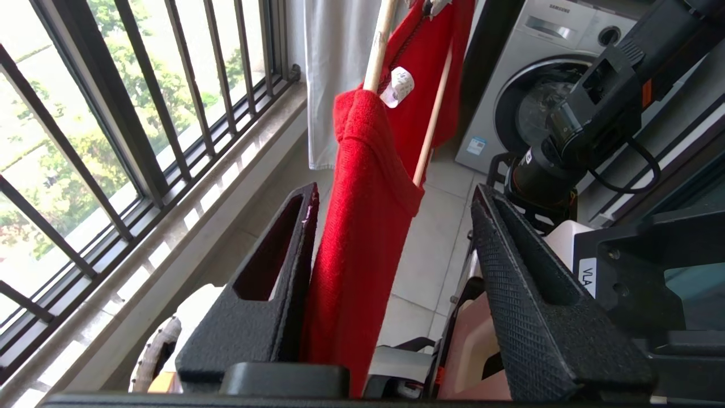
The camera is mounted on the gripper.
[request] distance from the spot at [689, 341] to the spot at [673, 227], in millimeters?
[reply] Roughly 76 millimeters.
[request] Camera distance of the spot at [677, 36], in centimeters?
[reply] It's about 39.8 centimeters away.
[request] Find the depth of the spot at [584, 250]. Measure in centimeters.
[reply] Roughly 25.5 centimeters.
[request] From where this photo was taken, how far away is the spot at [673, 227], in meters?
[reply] 0.223 meters from the camera.
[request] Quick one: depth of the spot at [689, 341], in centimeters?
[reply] Around 17.7 centimeters.
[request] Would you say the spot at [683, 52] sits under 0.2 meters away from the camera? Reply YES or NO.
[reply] NO
